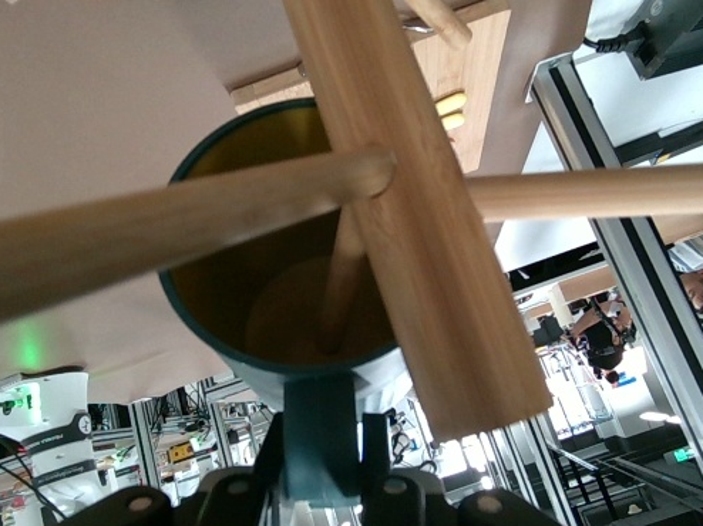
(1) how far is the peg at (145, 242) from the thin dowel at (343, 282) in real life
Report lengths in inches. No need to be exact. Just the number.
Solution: 3
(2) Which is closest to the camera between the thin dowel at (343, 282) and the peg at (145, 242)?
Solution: peg
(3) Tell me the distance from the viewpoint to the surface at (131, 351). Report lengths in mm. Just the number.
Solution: 1166
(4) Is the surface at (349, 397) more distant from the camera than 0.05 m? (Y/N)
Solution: Y
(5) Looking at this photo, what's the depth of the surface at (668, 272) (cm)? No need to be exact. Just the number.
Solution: 50
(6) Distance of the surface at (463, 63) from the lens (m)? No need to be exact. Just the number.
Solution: 0.49
